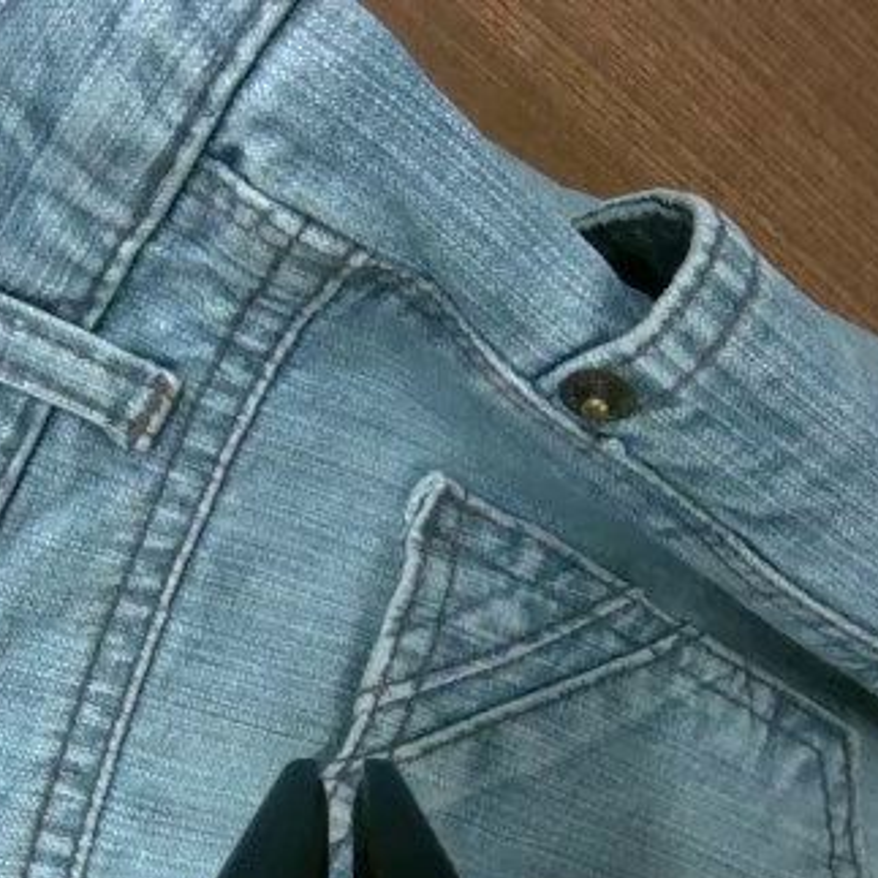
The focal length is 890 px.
how should u move the fingers to reach the metal button @ 599,392 (side, height, depth)
Give it in cm. No need to be exact.
right 4 cm, up 3 cm, forward 6 cm
